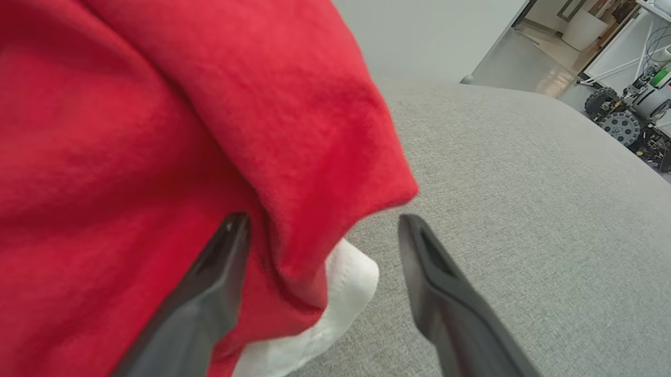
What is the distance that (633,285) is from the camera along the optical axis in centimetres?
33.1

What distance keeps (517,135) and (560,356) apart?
12.00 inches

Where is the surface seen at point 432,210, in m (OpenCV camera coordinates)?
(0.069, 0.016, 0.279)

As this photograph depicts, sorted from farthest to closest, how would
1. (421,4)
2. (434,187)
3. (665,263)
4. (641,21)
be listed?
(641,21) > (421,4) > (665,263) > (434,187)

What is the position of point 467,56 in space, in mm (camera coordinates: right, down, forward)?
(357, -356, 1056)

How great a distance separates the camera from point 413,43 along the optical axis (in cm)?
88.8

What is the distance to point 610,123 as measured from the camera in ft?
7.438

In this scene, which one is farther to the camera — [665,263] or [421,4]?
[421,4]

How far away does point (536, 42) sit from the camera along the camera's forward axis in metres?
4.029

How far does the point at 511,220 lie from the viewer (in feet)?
1.033

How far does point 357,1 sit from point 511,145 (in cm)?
43.0

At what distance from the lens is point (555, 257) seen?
305 mm

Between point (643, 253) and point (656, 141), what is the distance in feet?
8.061

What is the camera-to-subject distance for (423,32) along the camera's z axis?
880 millimetres

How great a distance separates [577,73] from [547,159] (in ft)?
12.671

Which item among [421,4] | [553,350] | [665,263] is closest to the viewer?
[553,350]

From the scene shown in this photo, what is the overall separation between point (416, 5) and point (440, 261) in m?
0.825

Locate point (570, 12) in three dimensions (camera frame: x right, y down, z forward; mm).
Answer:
(2599, -1956, 4346)

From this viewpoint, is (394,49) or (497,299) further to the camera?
(394,49)

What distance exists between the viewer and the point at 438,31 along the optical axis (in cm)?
90.3

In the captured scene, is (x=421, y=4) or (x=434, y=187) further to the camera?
(x=421, y=4)

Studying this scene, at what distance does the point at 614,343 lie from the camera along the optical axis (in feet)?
0.864

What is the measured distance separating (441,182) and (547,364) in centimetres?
14.4
